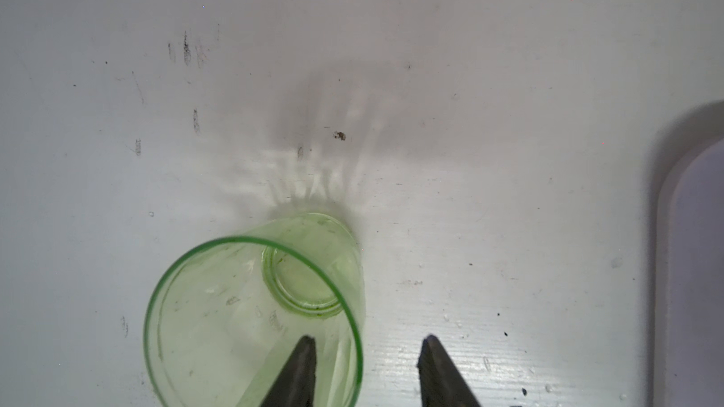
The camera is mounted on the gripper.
how far ahead of the gripper tips is the dimpled green tumbler along its axis
Answer: Approximately 7 cm.
How far left or right should I steer the arm to line up with the dimpled green tumbler?
Answer: 6 cm to the left.
